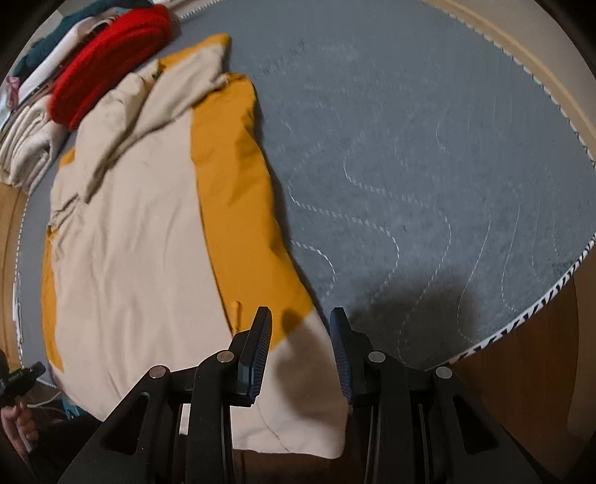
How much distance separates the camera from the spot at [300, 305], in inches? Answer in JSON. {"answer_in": 6.0}
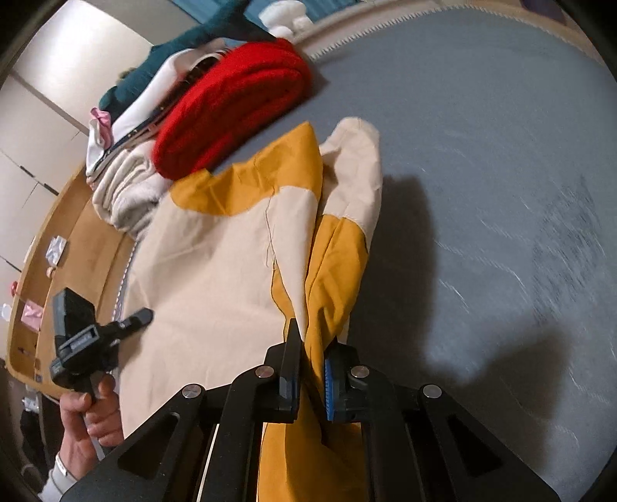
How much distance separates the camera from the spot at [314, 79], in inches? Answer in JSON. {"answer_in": 20.5}
